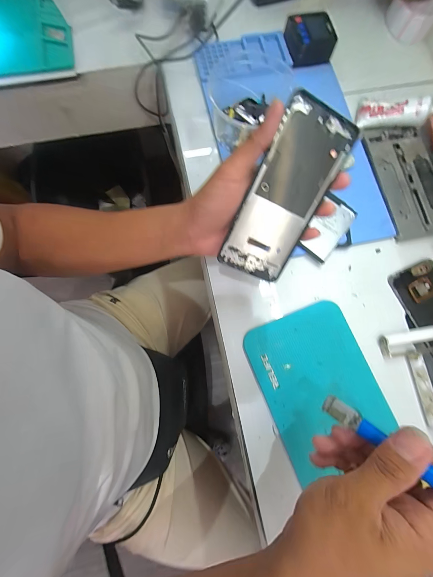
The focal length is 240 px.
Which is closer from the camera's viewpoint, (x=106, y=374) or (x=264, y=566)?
(x=264, y=566)

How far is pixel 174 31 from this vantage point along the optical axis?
0.397 metres

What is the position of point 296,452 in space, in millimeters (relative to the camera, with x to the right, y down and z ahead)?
(95, 194, 290)

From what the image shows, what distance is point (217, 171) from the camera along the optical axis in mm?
216

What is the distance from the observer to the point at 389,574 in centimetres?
14.4

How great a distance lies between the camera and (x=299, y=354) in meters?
0.314

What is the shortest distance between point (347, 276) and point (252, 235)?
178 millimetres

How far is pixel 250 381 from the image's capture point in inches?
12.17

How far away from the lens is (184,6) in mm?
386

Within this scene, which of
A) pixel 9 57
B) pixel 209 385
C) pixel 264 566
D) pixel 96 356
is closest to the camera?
pixel 264 566

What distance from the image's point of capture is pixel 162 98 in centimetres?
44.0

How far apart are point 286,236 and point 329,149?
0.085m

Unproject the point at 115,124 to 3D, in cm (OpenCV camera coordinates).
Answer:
(-20.2, -32.8, 48.9)

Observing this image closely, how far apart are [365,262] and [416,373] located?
155 mm

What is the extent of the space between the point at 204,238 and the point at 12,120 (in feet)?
1.471

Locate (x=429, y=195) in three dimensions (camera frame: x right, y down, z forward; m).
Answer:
(0.310, -0.136, 0.357)

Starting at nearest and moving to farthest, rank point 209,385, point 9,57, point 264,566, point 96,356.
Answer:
point 264,566 < point 96,356 < point 9,57 < point 209,385

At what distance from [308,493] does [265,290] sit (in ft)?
0.704

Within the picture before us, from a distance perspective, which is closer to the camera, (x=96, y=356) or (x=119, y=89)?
(x=96, y=356)

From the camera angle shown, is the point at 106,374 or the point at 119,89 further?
the point at 119,89

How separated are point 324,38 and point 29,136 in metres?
0.534

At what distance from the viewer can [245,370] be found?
1.027ft

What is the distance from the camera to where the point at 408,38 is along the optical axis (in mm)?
421
